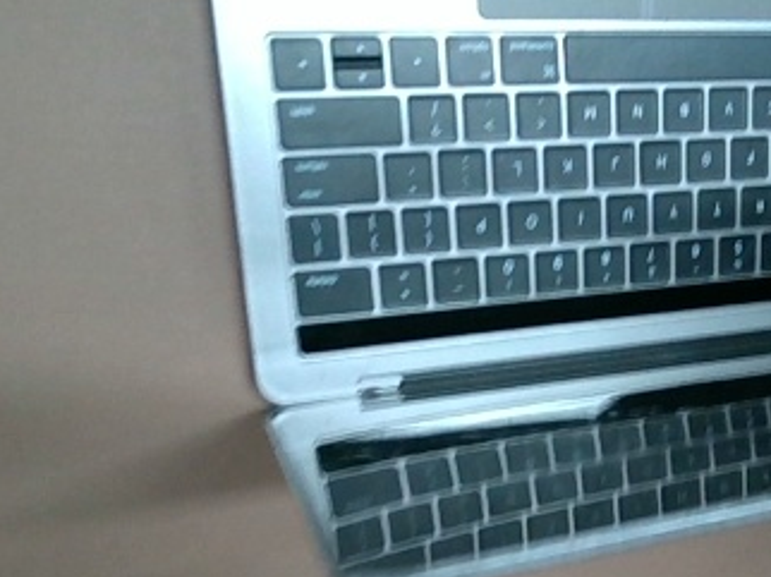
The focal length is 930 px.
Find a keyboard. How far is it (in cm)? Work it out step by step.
Pixel: (511, 180)
Opposite edges: (615, 34), (617, 314)
Apparent size = √((617 − 615)² + (314 − 34)²) = 280 px
Actual size ≈ 10.2 cm
Depth = focal length × actual size ÷ apparent size = 930 × 10.2 ÷ 280 = 33.9 cm
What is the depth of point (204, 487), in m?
0.323
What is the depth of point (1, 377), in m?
0.294
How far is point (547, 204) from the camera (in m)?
0.337
